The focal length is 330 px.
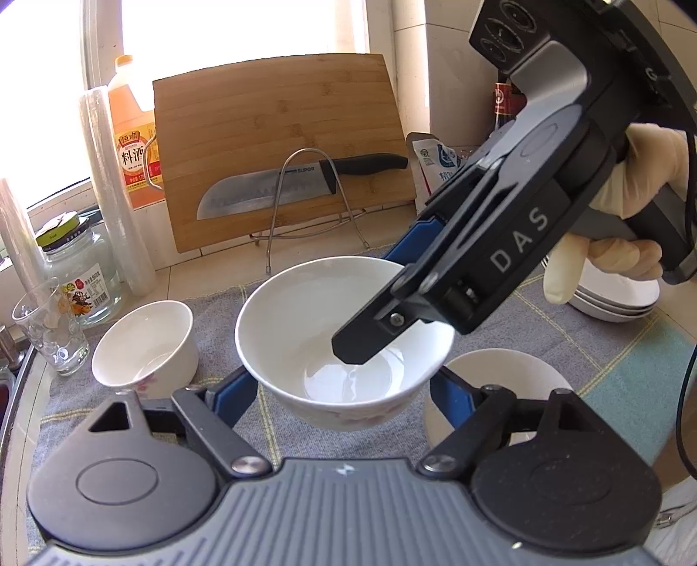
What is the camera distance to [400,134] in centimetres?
46.3

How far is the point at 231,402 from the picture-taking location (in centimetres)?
11.4

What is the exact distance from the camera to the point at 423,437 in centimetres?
22.4

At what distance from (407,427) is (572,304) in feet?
0.837

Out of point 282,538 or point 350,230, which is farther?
point 350,230

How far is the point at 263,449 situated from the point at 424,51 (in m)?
0.646

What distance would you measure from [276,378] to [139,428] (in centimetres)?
9.2

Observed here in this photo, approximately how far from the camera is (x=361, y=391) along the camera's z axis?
6.38 inches

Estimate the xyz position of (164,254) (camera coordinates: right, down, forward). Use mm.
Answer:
(-291, -60, 466)

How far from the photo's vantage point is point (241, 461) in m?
0.060

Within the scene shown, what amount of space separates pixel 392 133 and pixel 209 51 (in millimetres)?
380

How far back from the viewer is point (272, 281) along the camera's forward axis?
0.181m

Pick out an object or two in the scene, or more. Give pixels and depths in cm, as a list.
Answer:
- bamboo cutting board (279, 144): 40.5 cm
- white plate (522, 370): 24.1 cm
- smaller white bowl (144, 344): 28.8 cm
- knife (296, 183): 41.6 cm
- large white bowl (305, 318): 18.8 cm

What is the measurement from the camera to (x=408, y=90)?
1.815 ft

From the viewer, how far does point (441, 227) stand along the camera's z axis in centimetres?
19.0

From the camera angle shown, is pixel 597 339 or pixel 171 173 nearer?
pixel 597 339

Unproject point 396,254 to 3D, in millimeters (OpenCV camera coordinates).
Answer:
(32, -22, 195)
